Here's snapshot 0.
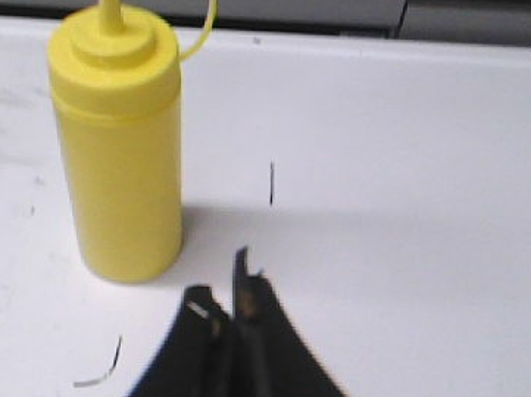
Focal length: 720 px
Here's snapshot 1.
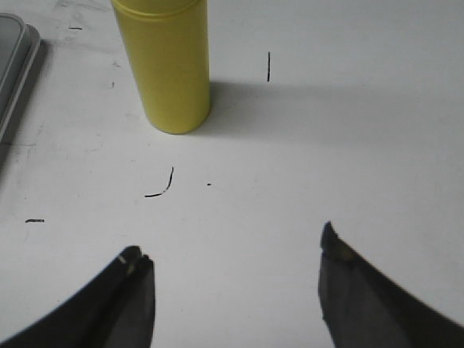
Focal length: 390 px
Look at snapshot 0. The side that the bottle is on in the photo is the left.
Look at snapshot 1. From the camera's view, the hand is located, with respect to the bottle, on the right.
